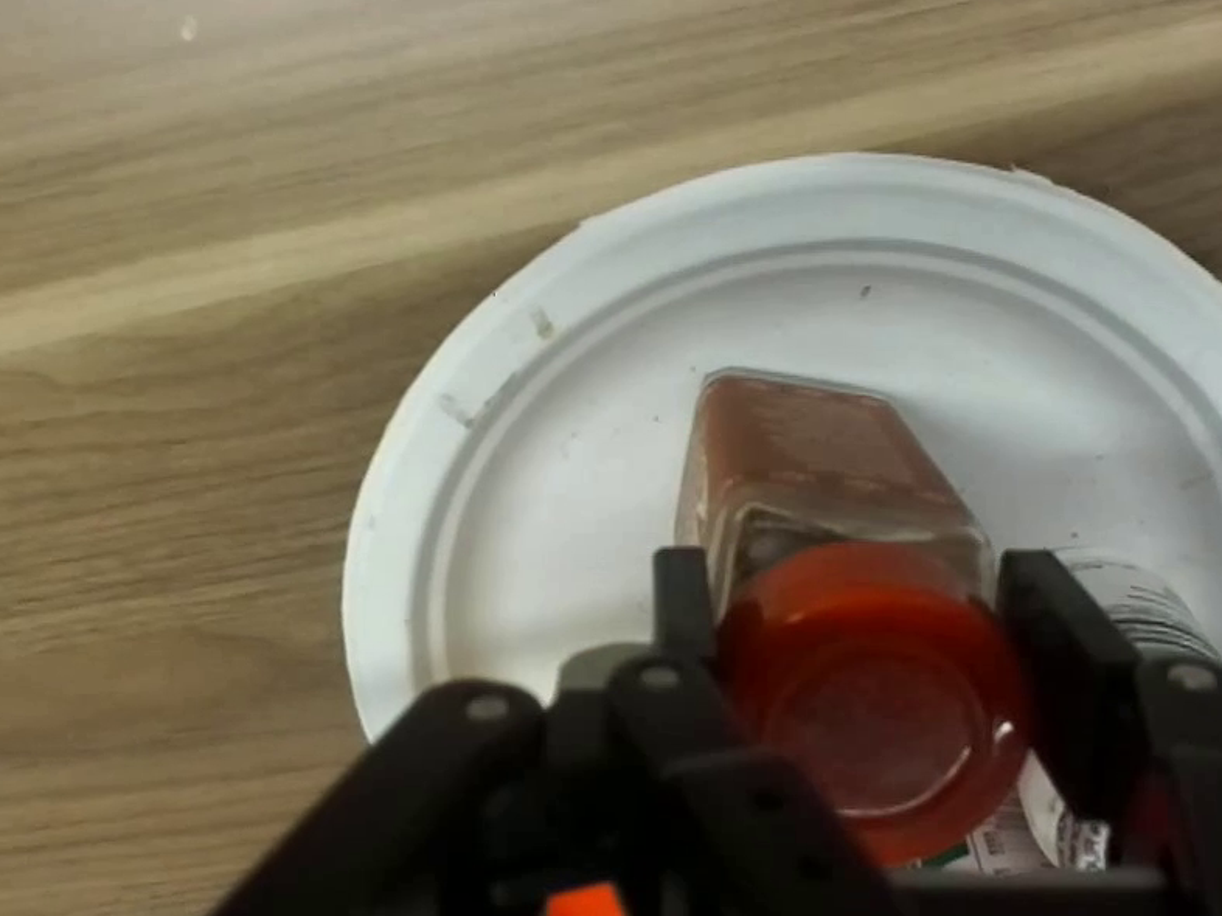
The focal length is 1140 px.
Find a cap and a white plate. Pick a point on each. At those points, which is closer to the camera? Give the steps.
Cap: pixel (870, 665), depth ≈ 14.7 cm
White plate: pixel (932, 281), depth ≈ 22.8 cm
Compare the depths: 14.7 < 22.8
Closer: cap
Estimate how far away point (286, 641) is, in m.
0.28
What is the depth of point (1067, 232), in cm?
21.0
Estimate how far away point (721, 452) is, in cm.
19.7
